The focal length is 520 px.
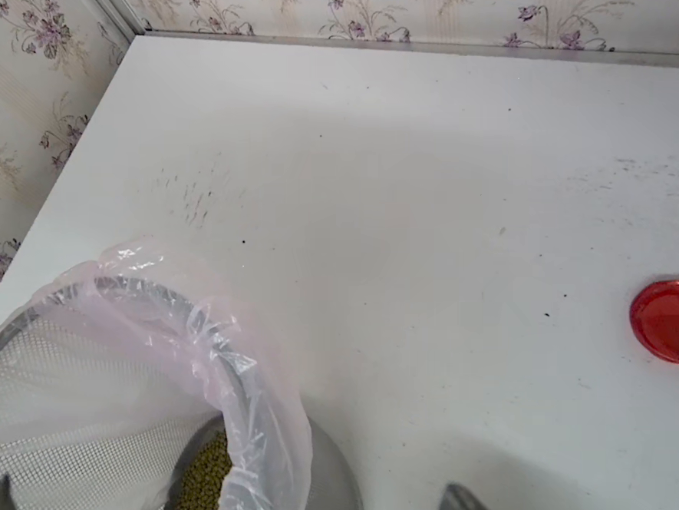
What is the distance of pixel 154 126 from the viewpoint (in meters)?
0.708

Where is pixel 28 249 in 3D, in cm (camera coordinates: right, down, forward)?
(-46.2, -0.6, 68.8)

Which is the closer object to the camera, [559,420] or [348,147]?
[559,420]

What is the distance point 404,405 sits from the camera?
0.492 meters

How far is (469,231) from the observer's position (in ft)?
1.767

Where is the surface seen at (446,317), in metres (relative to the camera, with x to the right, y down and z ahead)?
(0.090, 0.051, 0.513)

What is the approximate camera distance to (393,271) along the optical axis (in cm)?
54.1

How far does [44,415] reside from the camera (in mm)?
333

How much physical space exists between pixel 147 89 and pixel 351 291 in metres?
0.454

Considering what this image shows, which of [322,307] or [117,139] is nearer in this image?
[322,307]

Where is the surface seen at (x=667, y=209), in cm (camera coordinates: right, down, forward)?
(26.4, -3.9, 50.8)

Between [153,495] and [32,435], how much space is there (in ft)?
0.546

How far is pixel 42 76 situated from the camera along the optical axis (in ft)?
2.336

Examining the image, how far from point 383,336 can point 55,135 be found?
2.008ft

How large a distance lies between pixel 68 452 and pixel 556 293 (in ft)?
1.371

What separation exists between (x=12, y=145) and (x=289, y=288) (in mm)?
503

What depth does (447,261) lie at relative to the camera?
532 mm

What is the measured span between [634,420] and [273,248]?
0.336 m

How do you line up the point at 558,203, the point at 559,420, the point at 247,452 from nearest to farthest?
1. the point at 247,452
2. the point at 559,420
3. the point at 558,203

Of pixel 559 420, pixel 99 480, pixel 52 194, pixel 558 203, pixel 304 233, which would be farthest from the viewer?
pixel 52 194

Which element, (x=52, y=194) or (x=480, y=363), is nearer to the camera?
(x=480, y=363)

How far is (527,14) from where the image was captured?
597mm

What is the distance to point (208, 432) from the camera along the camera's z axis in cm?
50.9
